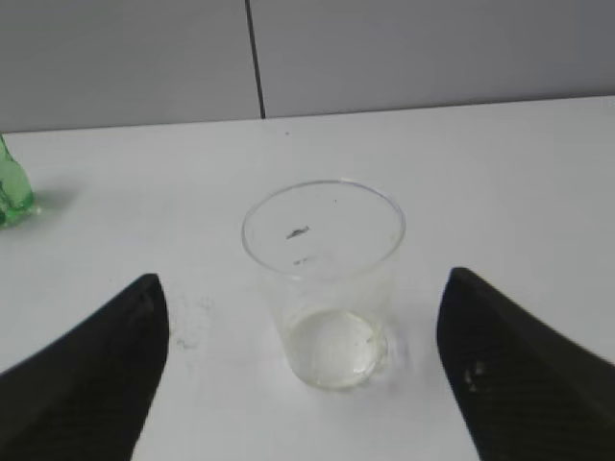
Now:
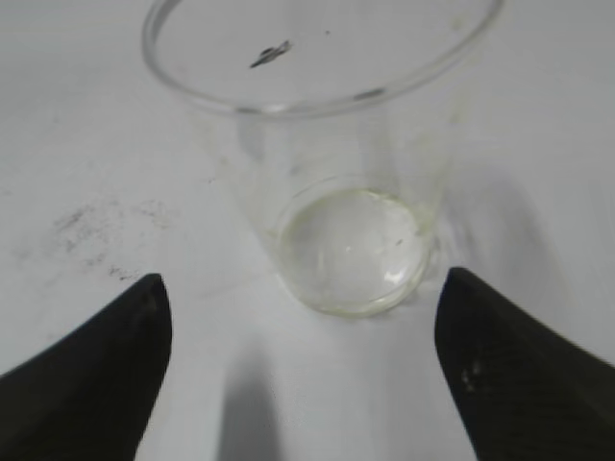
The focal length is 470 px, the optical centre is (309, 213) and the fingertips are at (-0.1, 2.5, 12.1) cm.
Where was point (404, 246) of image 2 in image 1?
[365, 349]
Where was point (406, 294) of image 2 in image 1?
[362, 380]
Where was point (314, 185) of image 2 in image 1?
[315, 305]
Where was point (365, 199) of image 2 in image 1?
[344, 316]
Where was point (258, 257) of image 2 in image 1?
[274, 344]
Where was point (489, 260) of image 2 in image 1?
[417, 367]
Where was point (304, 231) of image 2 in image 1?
[305, 332]
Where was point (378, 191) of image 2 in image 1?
[352, 312]
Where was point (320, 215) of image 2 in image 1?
[316, 323]
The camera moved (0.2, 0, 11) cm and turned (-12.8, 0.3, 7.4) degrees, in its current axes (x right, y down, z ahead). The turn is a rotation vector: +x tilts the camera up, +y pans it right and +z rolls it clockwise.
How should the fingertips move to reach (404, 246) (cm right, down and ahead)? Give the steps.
Match in image 1: (365, 349)
Lens distortion: small
Corrected for the turn = (365, 349) rotated by (12.8, -0.3, -7.4) degrees = (370, 233)
Parallax in x = 370 − 404 = -34 px
Pixels from centre = 370 − 309 = 61 px
Depth = (focal length × move right − pixels from centre × move ahead) ÷ parallax = (470 × 0.2 − 61 × 11) ÷ (-34) = (94 − 671) ÷ (-34) = -577 ÷ (-34) = 17.0 cm
Right of the camera = (x − centre x) × depth ÷ focal length = (404 − 309) × 17.0 ÷ 470 = 3.4 cm
Down from the camera = (y − centre y) × depth ÷ focal length = (246 − 213) × 17.0 ÷ 470 = 1.2 cm
Offset = (right, down, depth) − fingertips = (3.4, 1.2, 17.0) − (-0.1, 2.5, 12.1) = (3.5, -1.3, 4.9) cm
Would the fingertips close on that exact spot? no
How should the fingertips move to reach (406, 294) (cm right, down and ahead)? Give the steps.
Match in image 1: (362, 380)
Lens distortion: small, but the shift is too small to rely on once the turn is undone
Estimated depth ≈ 15.5 cm
Right of the camera = (x − centre x) × depth ÷ focal length = (406 − 309) × 15.5 ÷ 470 = 3.2 cm
Down from the camera = (y − centre y) × depth ÷ focal length = (294 − 213) × 15.5 ÷ 470 = 2.7 cm
Offset = (right, down, depth) − fingertips = (3.2, 2.7, 15.5) − (-0.1, 2.5, 12.1) = (3.3, 0.2, 3.4) cm
Would the fingertips close on that exact spot? no
